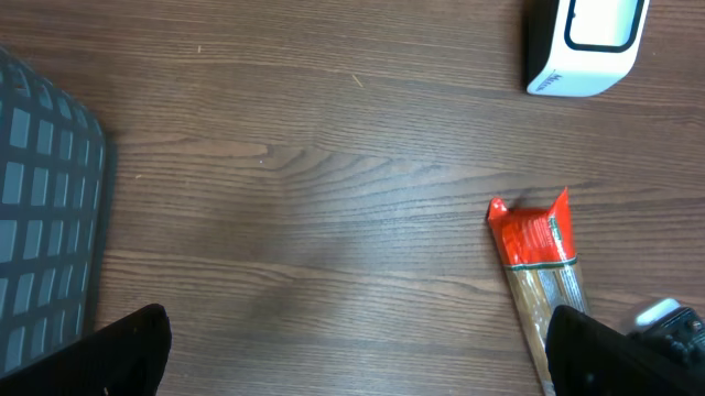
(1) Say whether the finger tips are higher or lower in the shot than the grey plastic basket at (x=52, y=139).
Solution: In the shot, the finger tips appear lower than the grey plastic basket at (x=52, y=139).
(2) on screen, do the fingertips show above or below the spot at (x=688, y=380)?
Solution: In the photo, the fingertips are above the spot at (x=688, y=380).
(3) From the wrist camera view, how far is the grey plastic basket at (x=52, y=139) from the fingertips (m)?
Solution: Distance is 0.29 m.
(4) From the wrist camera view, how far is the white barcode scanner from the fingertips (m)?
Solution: Distance is 0.39 m.
